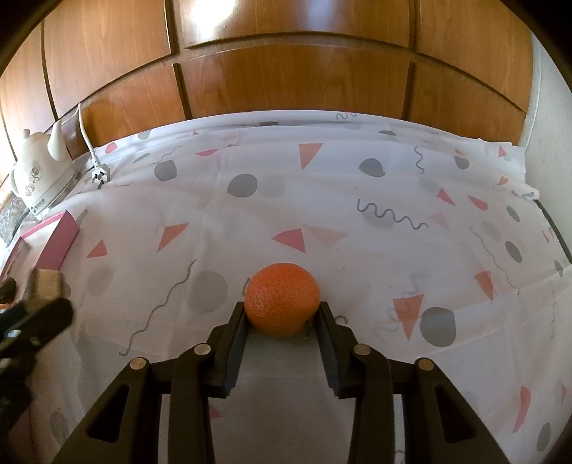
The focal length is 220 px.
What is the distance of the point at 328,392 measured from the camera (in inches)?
3.63

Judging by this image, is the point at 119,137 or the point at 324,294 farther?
the point at 119,137

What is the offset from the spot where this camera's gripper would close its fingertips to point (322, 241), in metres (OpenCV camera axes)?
(0.029, -0.042, 0.030)

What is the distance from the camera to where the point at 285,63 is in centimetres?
24.9

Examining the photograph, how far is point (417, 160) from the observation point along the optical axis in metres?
0.204

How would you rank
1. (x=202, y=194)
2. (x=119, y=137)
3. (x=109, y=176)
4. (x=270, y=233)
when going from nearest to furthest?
(x=270, y=233), (x=202, y=194), (x=109, y=176), (x=119, y=137)

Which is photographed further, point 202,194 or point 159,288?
point 202,194

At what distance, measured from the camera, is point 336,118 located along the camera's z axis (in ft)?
0.957

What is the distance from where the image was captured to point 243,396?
0.303 ft

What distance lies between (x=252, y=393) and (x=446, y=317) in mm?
128

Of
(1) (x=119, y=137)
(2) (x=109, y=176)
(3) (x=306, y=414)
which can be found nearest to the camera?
(3) (x=306, y=414)

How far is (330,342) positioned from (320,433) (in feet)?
0.166

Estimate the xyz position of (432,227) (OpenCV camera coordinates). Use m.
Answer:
(0.134, -0.019, 0.161)

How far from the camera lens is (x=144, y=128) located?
1.043 feet

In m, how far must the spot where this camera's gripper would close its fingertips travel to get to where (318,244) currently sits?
0.055

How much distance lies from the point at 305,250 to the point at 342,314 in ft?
0.177

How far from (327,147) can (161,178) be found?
18.7 centimetres

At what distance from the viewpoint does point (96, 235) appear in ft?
0.563

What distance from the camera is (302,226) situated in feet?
0.556

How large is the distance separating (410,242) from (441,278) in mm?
39

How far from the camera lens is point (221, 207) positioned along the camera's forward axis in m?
0.190

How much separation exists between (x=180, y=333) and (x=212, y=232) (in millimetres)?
84

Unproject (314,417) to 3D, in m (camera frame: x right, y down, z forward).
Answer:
(0.017, 0.082, 0.084)

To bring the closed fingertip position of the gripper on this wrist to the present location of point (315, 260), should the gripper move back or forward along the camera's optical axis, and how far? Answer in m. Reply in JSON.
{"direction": "forward", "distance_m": 0.019}

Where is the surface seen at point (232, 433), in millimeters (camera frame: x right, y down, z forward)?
(-24, 91, 78)

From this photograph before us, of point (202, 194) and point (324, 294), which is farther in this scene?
point (202, 194)

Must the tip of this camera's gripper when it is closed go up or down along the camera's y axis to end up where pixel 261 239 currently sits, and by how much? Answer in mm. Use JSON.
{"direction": "up", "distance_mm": 44}
